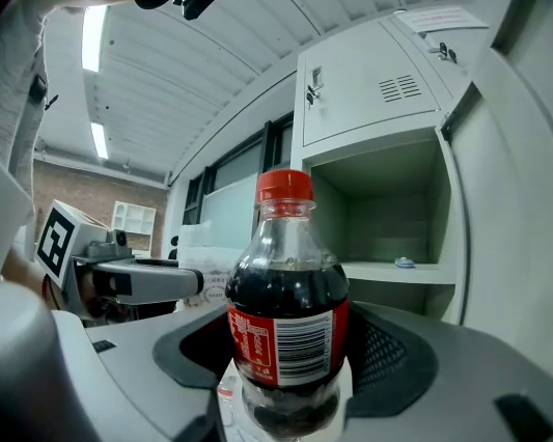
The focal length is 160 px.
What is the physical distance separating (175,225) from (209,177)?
1235 millimetres

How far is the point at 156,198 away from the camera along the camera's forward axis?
3.241m

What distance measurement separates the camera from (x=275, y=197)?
0.218ft

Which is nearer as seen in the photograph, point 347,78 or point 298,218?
point 298,218

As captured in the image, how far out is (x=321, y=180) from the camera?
39.6cm

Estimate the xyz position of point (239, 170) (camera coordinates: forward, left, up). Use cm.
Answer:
(204.6, 50.8, 67.2)

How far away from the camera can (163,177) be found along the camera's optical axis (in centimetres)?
328.2

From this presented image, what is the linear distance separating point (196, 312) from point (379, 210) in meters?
0.636

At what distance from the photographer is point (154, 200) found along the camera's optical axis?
10.518ft

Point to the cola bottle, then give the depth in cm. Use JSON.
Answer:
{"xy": [287, 319], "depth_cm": 4.9}

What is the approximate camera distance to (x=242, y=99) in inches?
59.25

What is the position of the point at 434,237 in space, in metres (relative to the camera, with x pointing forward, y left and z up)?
(0.301, -0.423, -0.045)

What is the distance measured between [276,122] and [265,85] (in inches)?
16.83

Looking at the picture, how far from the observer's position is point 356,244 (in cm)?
57.2

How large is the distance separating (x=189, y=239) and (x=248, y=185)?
87.4 centimetres

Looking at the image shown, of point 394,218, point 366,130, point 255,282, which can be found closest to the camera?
point 255,282

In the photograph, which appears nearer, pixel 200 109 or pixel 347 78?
pixel 347 78

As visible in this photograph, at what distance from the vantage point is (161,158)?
2.649 meters
